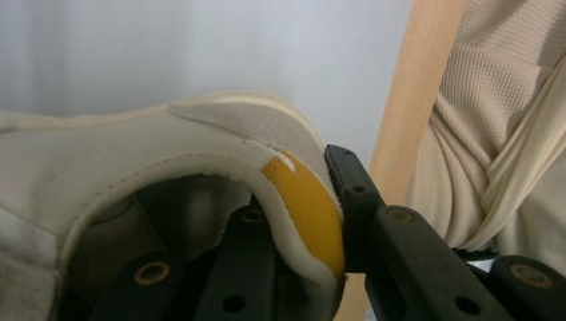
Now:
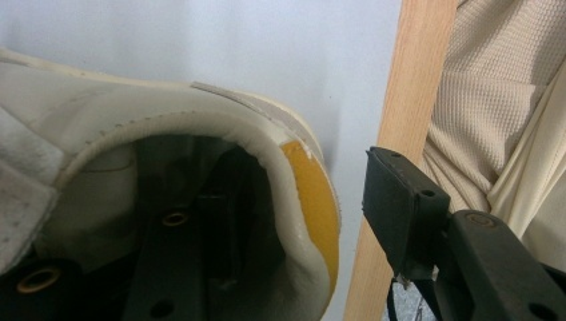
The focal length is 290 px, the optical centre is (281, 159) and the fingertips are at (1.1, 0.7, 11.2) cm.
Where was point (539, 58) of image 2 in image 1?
[550, 41]
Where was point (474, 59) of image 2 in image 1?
[489, 35]
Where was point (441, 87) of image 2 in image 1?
[454, 61]
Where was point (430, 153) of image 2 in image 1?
[438, 124]
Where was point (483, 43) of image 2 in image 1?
[501, 20]
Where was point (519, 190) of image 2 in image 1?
[517, 166]
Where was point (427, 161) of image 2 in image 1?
[435, 132]
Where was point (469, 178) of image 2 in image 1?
[471, 152]
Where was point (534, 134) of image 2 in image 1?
[536, 114]
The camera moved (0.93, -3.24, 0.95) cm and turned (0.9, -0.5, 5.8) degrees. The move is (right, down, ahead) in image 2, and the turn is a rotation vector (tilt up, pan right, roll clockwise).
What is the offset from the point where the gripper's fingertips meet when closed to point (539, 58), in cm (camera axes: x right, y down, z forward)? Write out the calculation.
Same point in image 1: (550, 41)
Lens distortion: small
With the camera's turn undone = (550, 41) rotated by (-0.9, 0.5, -5.8) degrees = (540, 19)
Disparity in y = 19 - 58 = -39 px
Pixels from centre = 19 - 159 = -140 px
Depth = (focal length × move down - pixels from centre × move ahead) / disparity = (290 × (-3.24) - (-140) × 0.95) / (-39) = (-939.6 - (-133)) / (-39) = -806.6 / (-39) = 20.7 cm
Right of the camera ≈ 18.6 cm
Down from the camera ≈ -7.3 cm
From the fingertips = (right, down, depth) - fingertips = (18.6, -7.3, 20.7) - (1.1, 0.7, 11.2) = (17.5, -8.0, 9.5) cm
Between the fingers? no
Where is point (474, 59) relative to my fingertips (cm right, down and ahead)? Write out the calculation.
Same point in image 1: (489, 35)
Lens distortion: small
With the camera's turn undone = (489, 35) rotated by (-0.9, 0.5, -5.8) degrees = (478, 19)
Disparity in y = 19 - 59 = -40 px
Pixels from centre = 19 - 159 = -140 px
Depth = (focal length × move down - pixels from centre × move ahead) / disparity = (290 × (-3.24) - (-140) × 0.95) / (-40) = (-939.6 - (-133)) / (-40) = -806.6 / (-40) = 20.2 cm
Right of the camera ≈ 13.6 cm
Down from the camera ≈ -7.1 cm
From the fingertips = (right, down, depth) - fingertips = (13.6, -7.1, 20.2) - (1.1, 0.7, 11.2) = (12.5, -7.8, 9.0) cm
Between the fingers? no
